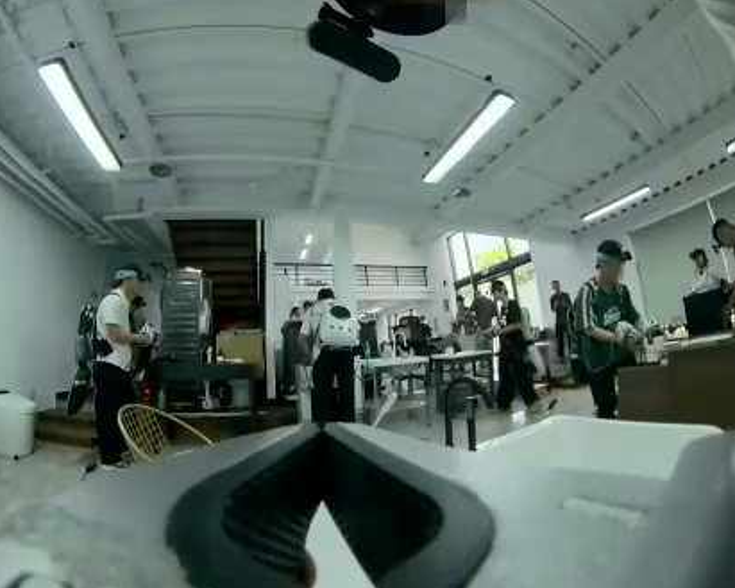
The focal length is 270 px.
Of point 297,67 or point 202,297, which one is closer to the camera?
point 297,67

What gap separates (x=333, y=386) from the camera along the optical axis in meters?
2.22

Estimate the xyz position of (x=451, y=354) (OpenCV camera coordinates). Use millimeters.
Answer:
(1087, 775, 3466)

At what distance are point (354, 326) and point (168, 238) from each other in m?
3.13

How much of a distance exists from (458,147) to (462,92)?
0.46 metres

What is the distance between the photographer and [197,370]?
2.09 metres

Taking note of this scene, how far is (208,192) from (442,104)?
268.9 cm

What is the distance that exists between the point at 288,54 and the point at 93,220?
118.54 inches

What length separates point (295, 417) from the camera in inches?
103.42

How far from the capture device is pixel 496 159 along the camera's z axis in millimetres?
2787

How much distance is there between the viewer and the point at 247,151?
226.4cm

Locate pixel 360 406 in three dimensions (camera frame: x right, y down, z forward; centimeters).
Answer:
(-5.3, 123.0, 285.6)

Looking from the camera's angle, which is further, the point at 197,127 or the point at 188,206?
the point at 188,206

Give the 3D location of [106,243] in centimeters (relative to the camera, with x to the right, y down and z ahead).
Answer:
(-377.0, -73.5, 280.1)

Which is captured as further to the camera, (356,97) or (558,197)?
(558,197)

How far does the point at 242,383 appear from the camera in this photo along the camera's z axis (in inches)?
106.17

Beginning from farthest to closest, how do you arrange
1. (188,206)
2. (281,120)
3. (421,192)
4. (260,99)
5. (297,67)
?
(421,192)
(188,206)
(281,120)
(260,99)
(297,67)

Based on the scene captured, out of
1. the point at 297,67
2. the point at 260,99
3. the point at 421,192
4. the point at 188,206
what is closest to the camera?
the point at 297,67

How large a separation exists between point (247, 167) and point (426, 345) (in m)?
3.39

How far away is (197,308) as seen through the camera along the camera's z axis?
8.974 feet

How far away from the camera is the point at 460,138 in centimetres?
205.2

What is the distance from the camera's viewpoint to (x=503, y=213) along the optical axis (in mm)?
4231

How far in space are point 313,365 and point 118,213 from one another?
3.05m
